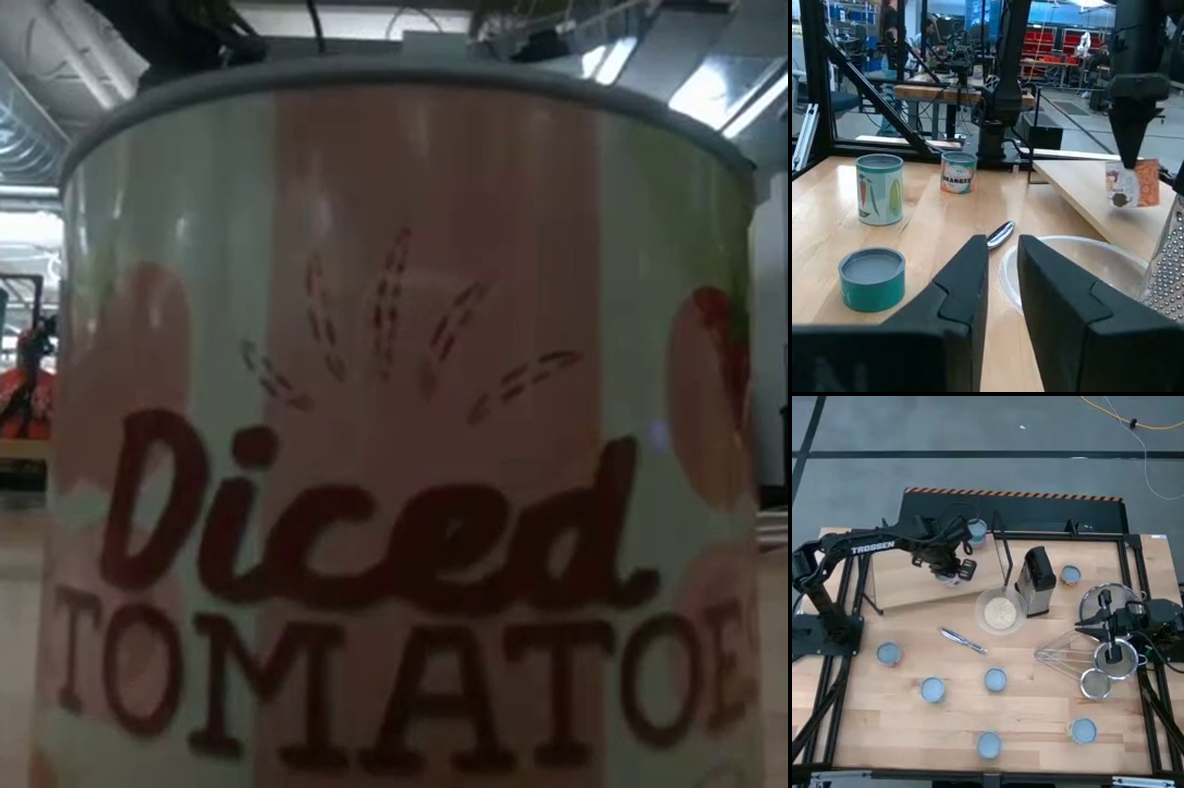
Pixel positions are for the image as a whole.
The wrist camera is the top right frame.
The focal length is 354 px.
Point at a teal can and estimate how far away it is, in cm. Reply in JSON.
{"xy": [872, 279], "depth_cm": 34.4}
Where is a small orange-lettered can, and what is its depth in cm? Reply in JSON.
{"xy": [959, 172], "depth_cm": 60.4}
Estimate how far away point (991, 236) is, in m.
0.470
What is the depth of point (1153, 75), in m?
0.340
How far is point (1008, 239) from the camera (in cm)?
48.4
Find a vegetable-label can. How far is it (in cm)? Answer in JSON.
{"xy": [879, 187], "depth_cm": 47.1}
